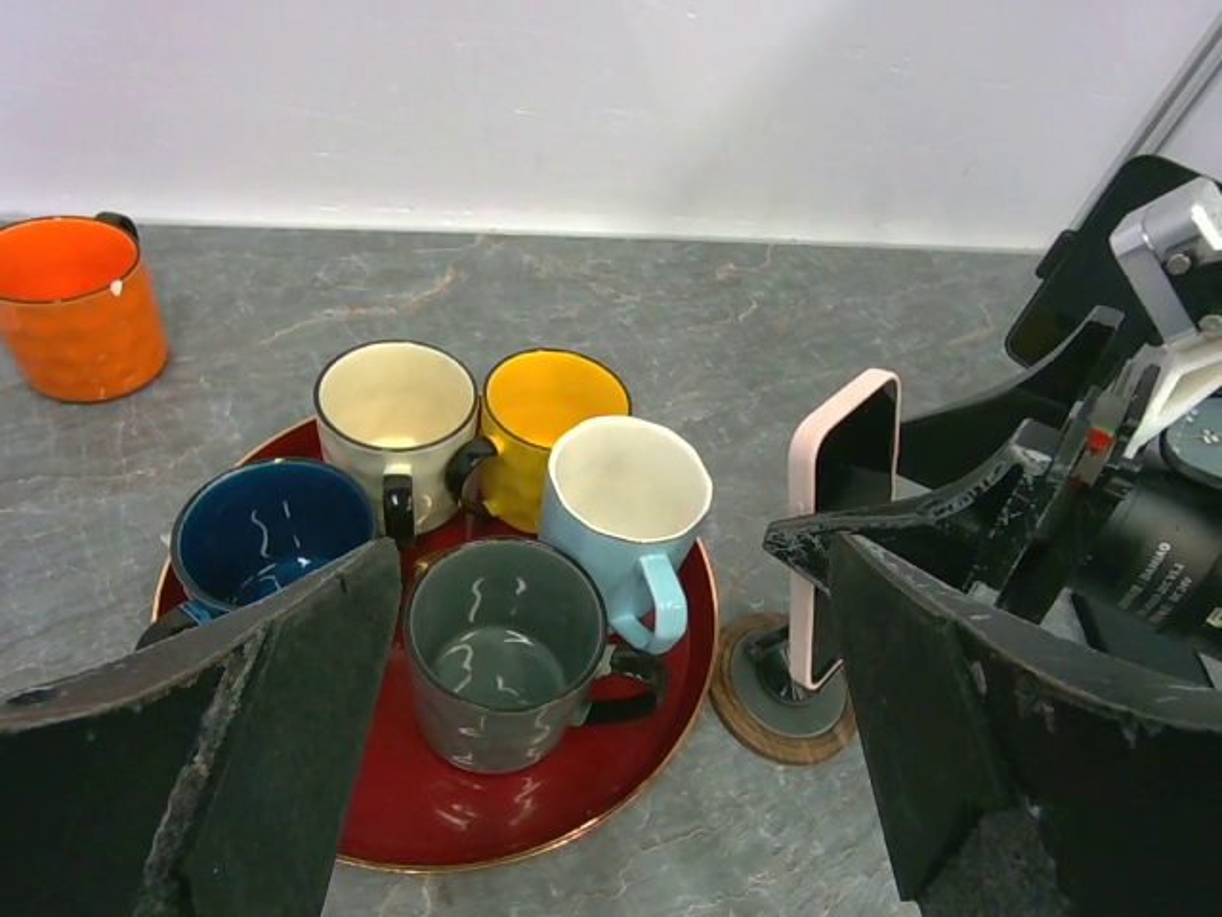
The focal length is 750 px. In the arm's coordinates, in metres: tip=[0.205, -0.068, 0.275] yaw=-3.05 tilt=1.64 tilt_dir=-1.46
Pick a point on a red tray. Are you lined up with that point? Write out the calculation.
Red tray: at (422, 816)
Spot straight below the gripper: (505, 902)
Gap right in the picture: about -0.043 m
Gap up in the picture: about 0.033 m
Picture right, in the arm's axes = (cos(yaw), sin(yaw)) = (cos(-3.05), sin(-3.05)) = (-0.996, -0.091)
Picture up, in the arm's axes = (-sin(yaw), cos(yaw)) = (0.091, -0.996)
Move = gap right * picture right + gap up * picture up = -0.043 * (-0.996, -0.091) + 0.033 * (0.091, -0.996) = (0.046, -0.029) m
Target = tip + move = (0.205, -0.068) + (0.046, -0.029) = (0.251, -0.097) m
Distance to move = sqrt(0.046^2 + (-0.029)^2) = 0.054 m
Lined up (within 0.02 m)? 0.054 >= 0.02, so no
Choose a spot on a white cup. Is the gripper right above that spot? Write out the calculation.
White cup: at (396, 402)
Spot straight below the gripper: (505, 902)
Gap right in the picture: about -0.098 m
Gap up in the picture: about 0.253 m
Picture right, in the arm's axes = (cos(yaw), sin(yaw)) = (cos(-3.05), sin(-3.05)) = (-0.996, -0.091)
Picture up, in the arm's axes = (-sin(yaw), cos(yaw)) = (0.091, -0.996)
Move = gap right * picture right + gap up * picture up = -0.098 * (-0.996, -0.091) + 0.253 * (0.091, -0.996) = (0.121, -0.243) m
Target = tip + move = (0.205, -0.068) + (0.121, -0.243) = (0.326, -0.311) m
Distance to move = sqrt(0.121^2 + (-0.243)^2) = 0.271 m
Lined up (within 0.02 m)? 0.271 >= 0.02, so no
